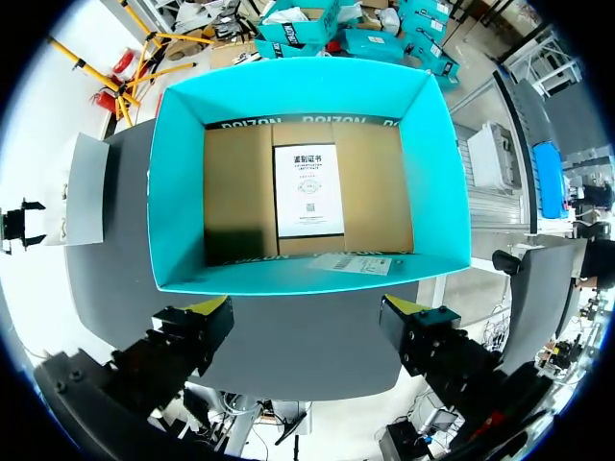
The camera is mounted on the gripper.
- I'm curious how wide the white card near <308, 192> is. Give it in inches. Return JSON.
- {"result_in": 4.4}
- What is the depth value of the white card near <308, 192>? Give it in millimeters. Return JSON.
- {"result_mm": 348}
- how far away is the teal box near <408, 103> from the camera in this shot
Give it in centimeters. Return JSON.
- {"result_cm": 26.7}
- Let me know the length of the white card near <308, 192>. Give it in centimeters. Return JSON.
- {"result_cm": 16.3}
